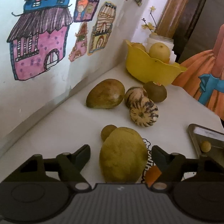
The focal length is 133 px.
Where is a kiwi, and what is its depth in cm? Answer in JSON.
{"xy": [155, 91], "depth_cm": 30.7}
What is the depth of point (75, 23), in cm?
12.5
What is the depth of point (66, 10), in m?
0.099
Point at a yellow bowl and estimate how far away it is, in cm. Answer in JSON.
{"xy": [148, 69], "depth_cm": 34.1}
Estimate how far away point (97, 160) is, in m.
0.157
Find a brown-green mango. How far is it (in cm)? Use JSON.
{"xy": [105, 94], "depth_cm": 21.2}
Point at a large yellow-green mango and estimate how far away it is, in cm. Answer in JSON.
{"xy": [123, 154], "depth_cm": 11.9}
